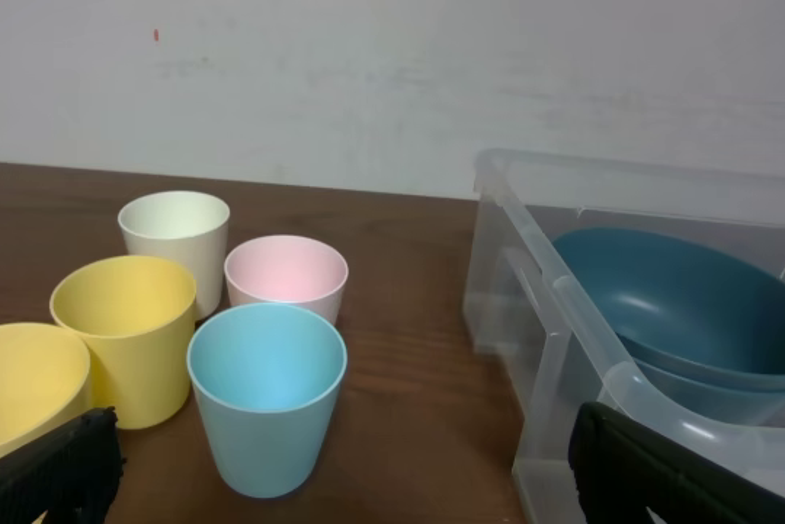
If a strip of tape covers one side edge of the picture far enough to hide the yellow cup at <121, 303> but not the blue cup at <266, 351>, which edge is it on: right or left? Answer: left
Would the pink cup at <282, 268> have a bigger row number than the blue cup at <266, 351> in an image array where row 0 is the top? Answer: no
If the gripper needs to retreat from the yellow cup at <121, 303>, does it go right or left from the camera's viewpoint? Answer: right
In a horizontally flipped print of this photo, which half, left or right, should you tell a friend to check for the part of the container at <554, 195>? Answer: left
